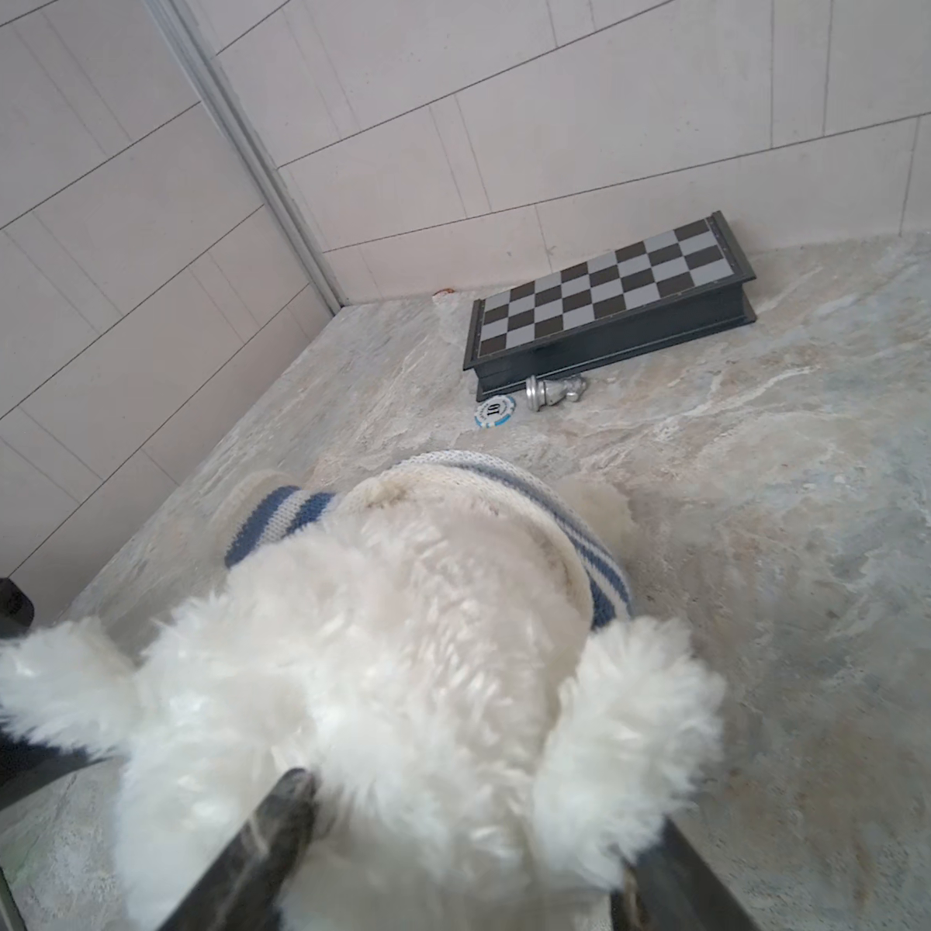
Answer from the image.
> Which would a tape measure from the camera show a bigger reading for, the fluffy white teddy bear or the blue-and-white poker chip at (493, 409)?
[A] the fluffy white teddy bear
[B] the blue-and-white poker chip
[B]
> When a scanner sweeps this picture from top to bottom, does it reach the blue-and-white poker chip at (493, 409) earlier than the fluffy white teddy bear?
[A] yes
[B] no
[A]
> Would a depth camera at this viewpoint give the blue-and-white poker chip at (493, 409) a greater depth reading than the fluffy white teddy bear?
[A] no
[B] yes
[B]
